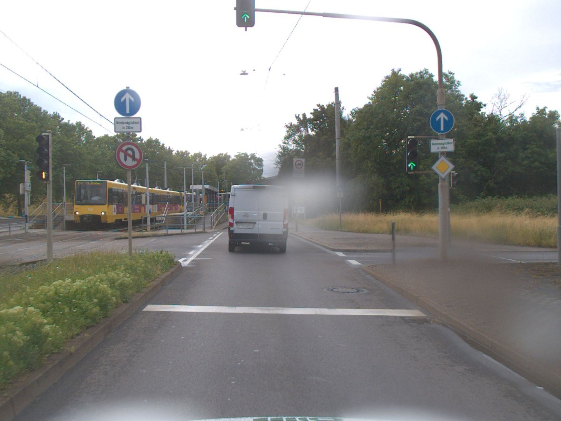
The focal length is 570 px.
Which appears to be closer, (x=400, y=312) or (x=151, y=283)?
(x=400, y=312)

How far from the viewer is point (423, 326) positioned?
7.34 metres

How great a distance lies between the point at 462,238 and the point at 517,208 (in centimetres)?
1283

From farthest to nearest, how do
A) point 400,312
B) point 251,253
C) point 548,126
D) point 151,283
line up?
point 548,126 > point 251,253 > point 151,283 > point 400,312

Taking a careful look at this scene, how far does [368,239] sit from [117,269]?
1667 centimetres

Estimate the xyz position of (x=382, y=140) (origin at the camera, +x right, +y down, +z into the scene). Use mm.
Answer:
(8623, -5600, 48042)

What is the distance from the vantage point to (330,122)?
64.5m

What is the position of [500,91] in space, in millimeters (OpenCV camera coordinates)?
(19237, -9956, 49843)

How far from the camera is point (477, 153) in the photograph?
151ft

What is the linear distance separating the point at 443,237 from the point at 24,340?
23.7 m

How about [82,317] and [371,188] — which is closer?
[82,317]

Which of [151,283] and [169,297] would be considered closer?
[169,297]

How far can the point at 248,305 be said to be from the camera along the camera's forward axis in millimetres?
8537

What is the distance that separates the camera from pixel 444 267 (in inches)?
548

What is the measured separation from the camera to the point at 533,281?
1078 centimetres

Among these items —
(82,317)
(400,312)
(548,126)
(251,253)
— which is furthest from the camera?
(548,126)

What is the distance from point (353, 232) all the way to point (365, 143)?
2041 centimetres

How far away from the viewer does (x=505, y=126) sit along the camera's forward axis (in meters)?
46.6

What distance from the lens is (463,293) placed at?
31.8 ft

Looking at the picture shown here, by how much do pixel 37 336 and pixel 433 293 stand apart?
6.32 meters

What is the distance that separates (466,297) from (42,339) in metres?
6.55

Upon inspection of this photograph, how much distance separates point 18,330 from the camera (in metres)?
4.65

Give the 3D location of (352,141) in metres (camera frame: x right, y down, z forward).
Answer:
(6.37, -5.80, 49.95)
